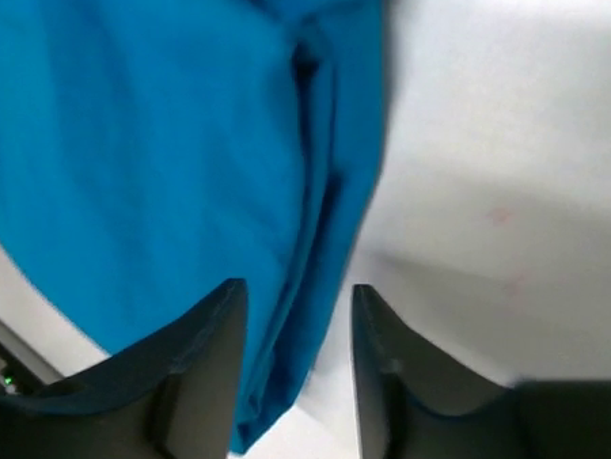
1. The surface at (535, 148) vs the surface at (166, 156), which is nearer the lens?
surface at (535, 148)
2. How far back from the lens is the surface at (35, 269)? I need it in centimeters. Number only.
24.4
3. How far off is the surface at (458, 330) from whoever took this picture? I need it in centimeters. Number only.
16.7
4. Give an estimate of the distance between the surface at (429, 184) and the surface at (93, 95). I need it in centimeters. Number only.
12.1
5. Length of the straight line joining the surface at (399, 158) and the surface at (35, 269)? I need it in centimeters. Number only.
17.9
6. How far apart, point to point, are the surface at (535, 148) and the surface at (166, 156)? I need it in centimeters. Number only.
11.9
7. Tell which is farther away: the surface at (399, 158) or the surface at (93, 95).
surface at (93, 95)
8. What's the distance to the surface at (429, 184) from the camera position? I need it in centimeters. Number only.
15.2
